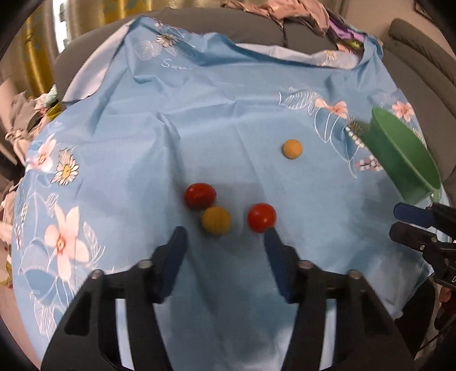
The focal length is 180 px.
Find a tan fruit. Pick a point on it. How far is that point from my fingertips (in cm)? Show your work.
Where the fingertips would meet: at (228, 232), depth ~ 13.1 cm
Tan fruit: at (292, 148), depth ~ 20.7 cm
Forward = object depth - fingertip depth = 20.7 - 13.1 = 7.6 cm
Right of the fingertips ~ 8.1 cm
Down from the fingertips ~ -8.3 cm
Total distance = sqrt(forward**2 + right**2 + down**2) = sqrt(7.6**2 + 8.1**2 + (-8.3)**2) = 13.9 cm
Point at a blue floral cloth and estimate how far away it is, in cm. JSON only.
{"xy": [199, 128], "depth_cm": 23.4}
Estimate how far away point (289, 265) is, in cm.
7.7
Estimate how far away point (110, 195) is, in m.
0.164
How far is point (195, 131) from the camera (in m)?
0.231
